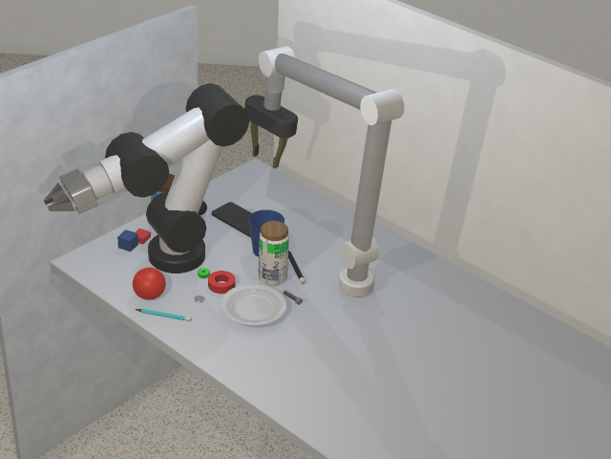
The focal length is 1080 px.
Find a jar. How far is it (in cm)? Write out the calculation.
Location: (273, 252)
Edges: (273, 221), (273, 285)
Apparent span = 285 - 221 = 64 px
Real span ≈ 14.9 cm
Depth = focal length × real span / apparent span = 1080 × 14.9 / 64 = 251.4 cm
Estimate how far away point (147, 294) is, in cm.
238.0
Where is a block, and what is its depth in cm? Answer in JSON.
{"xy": [128, 240], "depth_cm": 254.2}
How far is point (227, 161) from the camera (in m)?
4.562
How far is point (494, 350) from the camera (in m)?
2.331
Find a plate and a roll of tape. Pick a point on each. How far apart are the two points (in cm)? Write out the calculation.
Plate: pixel (253, 304), depth ≈ 241.4 cm
Roll of tape: pixel (221, 277), depth ≈ 247.9 cm
Offset in the image plane ≈ 9.6 cm
Depth offset = 247.9 - 241.4 = 6.5 cm
Distance = √(offset in the image plane² + depth offset²) = √(9.6² + 6.5²) = 11.6 cm
